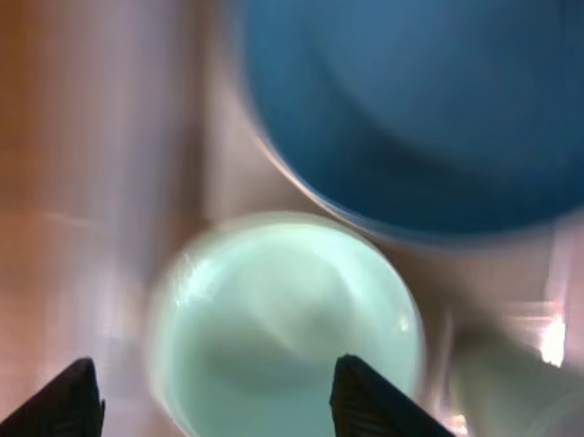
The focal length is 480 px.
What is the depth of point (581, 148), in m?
0.23
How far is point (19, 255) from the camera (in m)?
0.28
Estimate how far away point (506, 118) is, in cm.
24.8
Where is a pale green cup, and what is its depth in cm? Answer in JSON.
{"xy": [283, 298], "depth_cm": 28.3}
